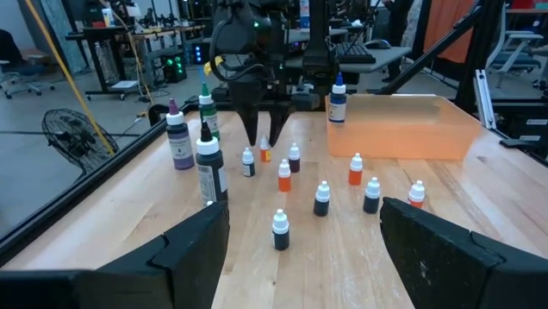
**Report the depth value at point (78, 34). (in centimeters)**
around 344.5 centimeters

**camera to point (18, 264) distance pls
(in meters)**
around 0.305 meters

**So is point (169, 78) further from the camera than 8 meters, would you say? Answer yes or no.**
no

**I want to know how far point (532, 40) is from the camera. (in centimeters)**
around 284.4 centimeters

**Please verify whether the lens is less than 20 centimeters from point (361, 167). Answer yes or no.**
no

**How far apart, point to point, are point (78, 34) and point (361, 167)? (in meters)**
around 4.228 meters

